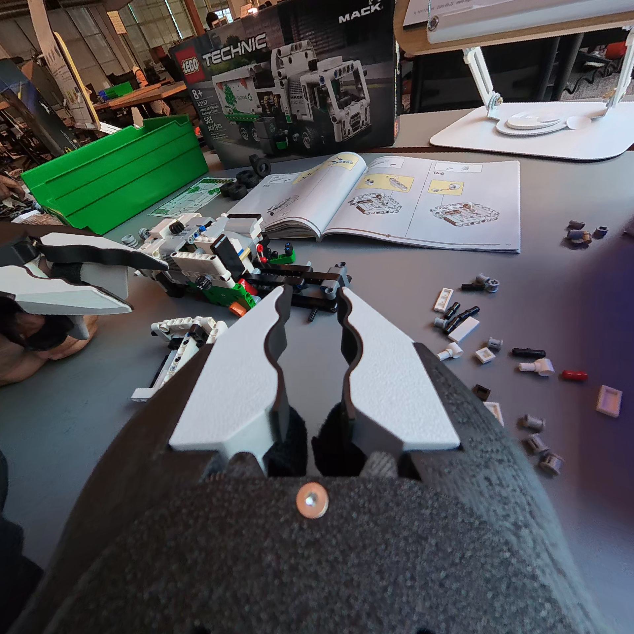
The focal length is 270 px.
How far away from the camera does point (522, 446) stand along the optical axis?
14.0 centimetres

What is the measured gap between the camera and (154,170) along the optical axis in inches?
19.96

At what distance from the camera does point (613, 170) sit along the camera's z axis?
269 millimetres

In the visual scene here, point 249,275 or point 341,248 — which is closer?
point 249,275

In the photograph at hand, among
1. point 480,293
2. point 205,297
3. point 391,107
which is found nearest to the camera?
point 480,293

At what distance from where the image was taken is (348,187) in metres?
0.354

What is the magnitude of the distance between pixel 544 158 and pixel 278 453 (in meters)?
0.423

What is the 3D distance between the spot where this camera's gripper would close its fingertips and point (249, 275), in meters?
0.130

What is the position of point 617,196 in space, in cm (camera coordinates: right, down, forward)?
(27.6, -11.0, 24.4)

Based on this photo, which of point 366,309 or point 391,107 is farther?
point 391,107

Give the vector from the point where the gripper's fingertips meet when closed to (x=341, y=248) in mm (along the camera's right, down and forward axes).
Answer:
(28, -60, 139)

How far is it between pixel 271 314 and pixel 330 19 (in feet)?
1.525

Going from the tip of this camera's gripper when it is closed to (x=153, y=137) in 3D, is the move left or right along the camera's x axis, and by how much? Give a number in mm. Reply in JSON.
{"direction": "left", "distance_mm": 297}

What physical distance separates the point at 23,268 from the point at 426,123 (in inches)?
23.03

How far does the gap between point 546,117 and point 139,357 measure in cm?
57.1

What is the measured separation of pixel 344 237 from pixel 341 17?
0.305 m

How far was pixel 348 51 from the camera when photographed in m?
0.371

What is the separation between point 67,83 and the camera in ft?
2.941

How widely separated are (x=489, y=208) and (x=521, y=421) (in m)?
0.220

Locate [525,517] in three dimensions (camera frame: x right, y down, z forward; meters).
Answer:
(0.040, 0.038, 0.051)

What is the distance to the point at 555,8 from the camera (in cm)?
23.1

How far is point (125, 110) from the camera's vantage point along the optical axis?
368.1cm

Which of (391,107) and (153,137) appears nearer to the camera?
(391,107)

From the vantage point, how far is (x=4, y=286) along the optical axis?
17.7 centimetres

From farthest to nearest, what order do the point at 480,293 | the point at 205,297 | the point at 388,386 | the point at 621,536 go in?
the point at 205,297, the point at 480,293, the point at 621,536, the point at 388,386

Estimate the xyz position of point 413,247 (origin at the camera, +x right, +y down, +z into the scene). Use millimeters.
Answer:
(96, -69, 265)

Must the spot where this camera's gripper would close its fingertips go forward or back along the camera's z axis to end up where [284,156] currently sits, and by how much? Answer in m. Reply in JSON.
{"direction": "forward", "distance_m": 0.357}
